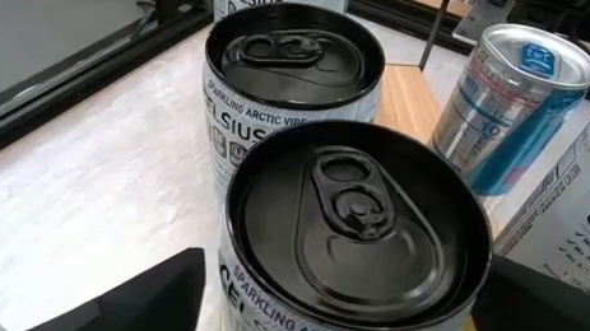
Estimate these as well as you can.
Input: From the camera's perspective on the wrist, up or down to point at the black-lidded can located at (354,255)?
Output: up
Input: what's the side-to-side gap from the fingers to the black-lidded can located at (354,255)
Give it in metres. Leave out the unit. Use signs: + is right.
Output: 0.002
